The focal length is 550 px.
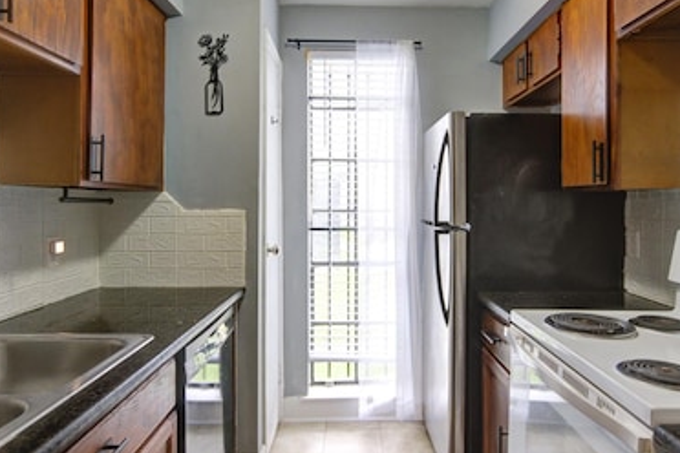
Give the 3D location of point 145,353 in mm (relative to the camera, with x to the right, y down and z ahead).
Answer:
(-505, 328, 1469)

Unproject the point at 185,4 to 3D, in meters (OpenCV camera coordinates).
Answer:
(-0.70, -1.01, 2.48)

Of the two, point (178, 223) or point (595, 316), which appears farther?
point (178, 223)

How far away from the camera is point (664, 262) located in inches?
79.9

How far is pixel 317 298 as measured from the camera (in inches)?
132

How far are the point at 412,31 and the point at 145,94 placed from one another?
166 cm

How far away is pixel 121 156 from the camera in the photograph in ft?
6.77

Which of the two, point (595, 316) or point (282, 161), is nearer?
point (595, 316)

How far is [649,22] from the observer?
5.46 feet

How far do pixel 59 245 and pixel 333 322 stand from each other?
1.65 metres

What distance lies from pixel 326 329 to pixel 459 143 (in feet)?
5.07

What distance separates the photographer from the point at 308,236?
327cm

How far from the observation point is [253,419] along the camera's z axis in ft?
8.27

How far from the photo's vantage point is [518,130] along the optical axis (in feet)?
7.55

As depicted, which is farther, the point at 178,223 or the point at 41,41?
the point at 178,223

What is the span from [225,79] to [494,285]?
1.49 meters

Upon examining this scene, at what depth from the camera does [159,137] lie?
8.01 feet

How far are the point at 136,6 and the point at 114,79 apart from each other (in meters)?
0.37

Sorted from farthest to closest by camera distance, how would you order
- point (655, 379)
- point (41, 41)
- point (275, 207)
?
1. point (275, 207)
2. point (41, 41)
3. point (655, 379)

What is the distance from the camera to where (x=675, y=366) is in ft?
4.14

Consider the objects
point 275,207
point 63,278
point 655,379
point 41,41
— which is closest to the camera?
point 655,379

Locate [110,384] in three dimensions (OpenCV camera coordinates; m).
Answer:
(-0.49, 0.34, 1.22)

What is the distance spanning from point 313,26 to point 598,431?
2643 millimetres
